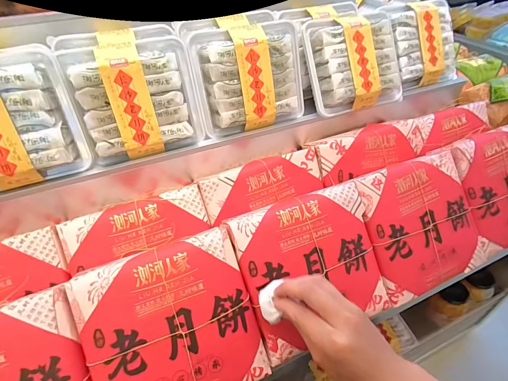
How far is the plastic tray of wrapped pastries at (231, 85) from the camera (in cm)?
46.5
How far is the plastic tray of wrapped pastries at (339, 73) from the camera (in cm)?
51.3
